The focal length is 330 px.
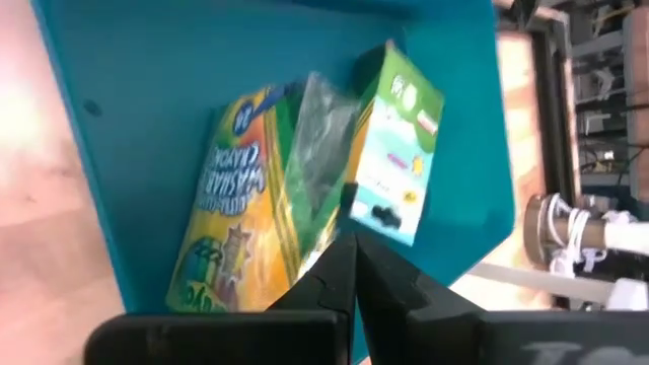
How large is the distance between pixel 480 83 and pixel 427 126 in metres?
0.053

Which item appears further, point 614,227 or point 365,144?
point 614,227

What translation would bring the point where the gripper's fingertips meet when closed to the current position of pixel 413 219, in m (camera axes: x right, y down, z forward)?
(0.050, 0.004, 0.118)

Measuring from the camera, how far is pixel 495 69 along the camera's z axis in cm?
23.6

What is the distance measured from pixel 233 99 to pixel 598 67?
1.919m

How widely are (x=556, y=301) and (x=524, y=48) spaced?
39.1cm

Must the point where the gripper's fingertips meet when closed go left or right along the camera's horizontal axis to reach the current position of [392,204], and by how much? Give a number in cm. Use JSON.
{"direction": "right", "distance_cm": 3.3}

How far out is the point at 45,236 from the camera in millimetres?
124

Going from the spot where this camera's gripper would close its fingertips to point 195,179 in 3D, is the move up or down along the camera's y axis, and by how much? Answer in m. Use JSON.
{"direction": "up", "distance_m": 0.022}

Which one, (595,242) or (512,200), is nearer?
(512,200)

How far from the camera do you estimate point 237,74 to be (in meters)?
0.174

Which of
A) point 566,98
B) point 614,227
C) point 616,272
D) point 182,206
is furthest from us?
point 566,98

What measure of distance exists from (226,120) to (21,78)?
0.074 m

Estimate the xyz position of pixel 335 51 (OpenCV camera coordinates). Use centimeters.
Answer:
(0.6, -9.0, 21.9)

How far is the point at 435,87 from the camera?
0.265 m

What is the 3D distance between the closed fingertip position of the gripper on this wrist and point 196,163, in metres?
0.094

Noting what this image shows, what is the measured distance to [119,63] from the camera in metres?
0.139

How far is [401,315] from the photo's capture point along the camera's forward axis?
0.061m

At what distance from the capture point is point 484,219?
0.259 m

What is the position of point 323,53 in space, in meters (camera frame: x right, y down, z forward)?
(-0.002, -0.086, 0.212)

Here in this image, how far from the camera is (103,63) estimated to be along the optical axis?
13.5cm

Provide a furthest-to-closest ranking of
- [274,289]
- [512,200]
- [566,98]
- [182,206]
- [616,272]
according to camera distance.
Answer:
[566,98]
[616,272]
[512,200]
[182,206]
[274,289]

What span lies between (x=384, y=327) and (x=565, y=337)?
0.041m

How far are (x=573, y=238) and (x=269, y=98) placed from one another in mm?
450

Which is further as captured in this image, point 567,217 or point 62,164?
point 567,217

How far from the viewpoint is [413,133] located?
0.744 ft

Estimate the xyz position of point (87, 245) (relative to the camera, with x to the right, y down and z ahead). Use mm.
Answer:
(-97, 24, 132)
